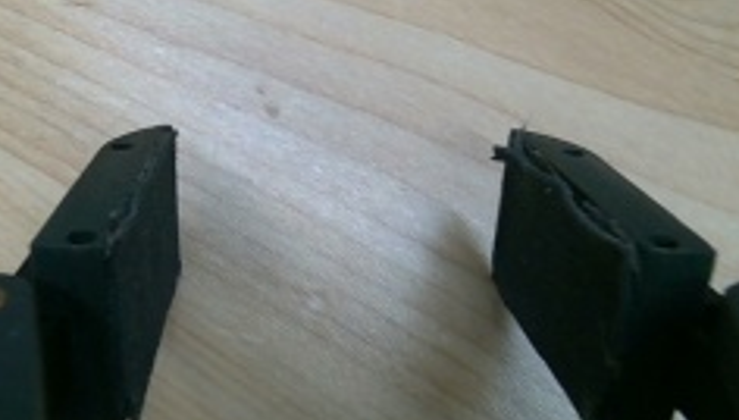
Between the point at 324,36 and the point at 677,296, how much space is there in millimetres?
77

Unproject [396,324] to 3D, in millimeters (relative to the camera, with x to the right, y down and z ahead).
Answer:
(4, 18, 108)

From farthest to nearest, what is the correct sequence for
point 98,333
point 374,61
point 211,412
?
1. point 374,61
2. point 211,412
3. point 98,333

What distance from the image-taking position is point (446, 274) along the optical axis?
11.3cm

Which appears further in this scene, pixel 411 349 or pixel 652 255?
pixel 411 349

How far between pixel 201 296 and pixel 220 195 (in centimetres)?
1.7

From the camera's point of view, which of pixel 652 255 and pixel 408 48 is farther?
pixel 408 48

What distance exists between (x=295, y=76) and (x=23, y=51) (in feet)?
0.16

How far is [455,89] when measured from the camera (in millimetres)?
125

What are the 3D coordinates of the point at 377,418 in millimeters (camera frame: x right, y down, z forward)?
(1, 30, 103)

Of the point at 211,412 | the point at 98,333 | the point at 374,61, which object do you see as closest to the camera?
the point at 98,333

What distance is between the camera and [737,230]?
0.12 metres

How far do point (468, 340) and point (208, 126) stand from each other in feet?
0.18

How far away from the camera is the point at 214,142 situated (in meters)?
0.11

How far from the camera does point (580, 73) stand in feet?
0.43

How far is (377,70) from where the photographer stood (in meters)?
0.12

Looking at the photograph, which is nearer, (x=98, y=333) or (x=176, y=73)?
(x=98, y=333)

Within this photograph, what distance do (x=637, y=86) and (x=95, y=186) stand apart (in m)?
0.10

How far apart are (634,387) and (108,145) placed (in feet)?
0.22

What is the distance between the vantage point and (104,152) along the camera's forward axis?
8.1 cm

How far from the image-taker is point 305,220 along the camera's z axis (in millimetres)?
111

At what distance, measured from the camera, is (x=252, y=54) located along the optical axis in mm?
120

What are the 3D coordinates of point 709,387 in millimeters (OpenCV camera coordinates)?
(33, 17, 72)
